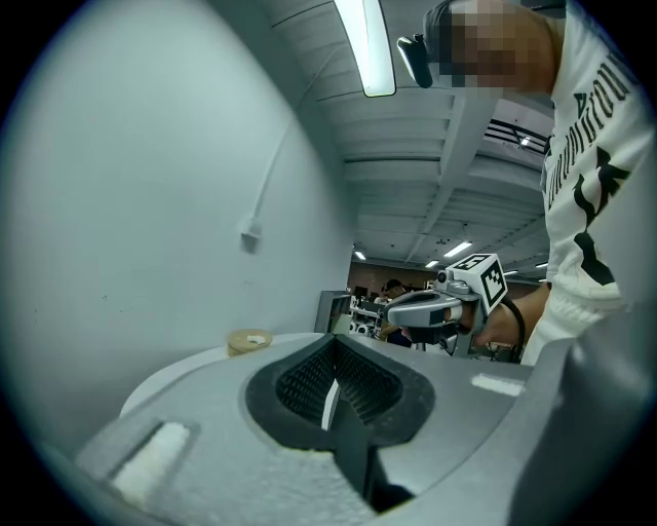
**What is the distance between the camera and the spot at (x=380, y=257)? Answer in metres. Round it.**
5.2

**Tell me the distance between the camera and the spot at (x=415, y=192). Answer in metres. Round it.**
2.0

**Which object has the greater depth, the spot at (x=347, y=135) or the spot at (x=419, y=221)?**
spot at (x=419, y=221)

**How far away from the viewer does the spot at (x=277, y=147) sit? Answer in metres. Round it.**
0.8

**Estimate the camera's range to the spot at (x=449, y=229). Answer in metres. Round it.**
2.8

